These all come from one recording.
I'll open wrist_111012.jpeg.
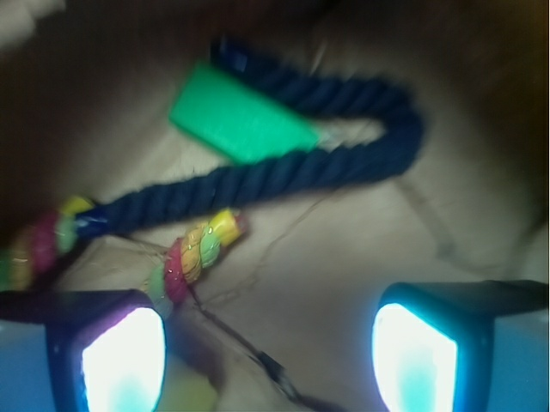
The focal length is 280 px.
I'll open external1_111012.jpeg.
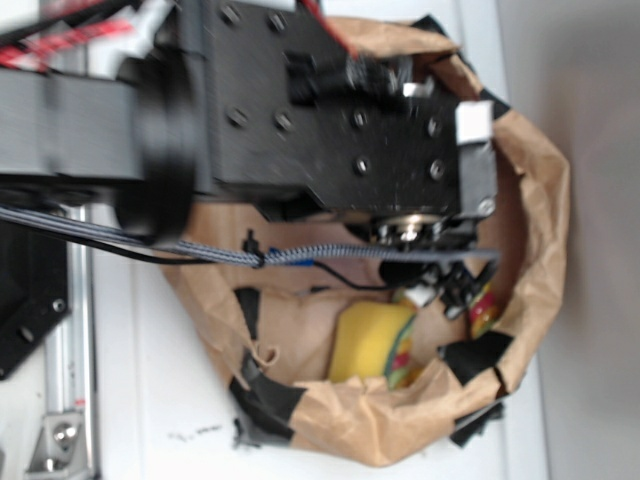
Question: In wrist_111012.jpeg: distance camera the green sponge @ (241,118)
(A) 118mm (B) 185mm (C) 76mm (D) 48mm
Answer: A

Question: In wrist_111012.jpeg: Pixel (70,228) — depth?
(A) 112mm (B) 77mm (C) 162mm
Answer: A

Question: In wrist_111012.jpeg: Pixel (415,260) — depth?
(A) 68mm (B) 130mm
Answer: B

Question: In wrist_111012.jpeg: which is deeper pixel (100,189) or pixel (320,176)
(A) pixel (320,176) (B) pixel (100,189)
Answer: B

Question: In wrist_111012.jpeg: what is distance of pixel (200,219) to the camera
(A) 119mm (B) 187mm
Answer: A

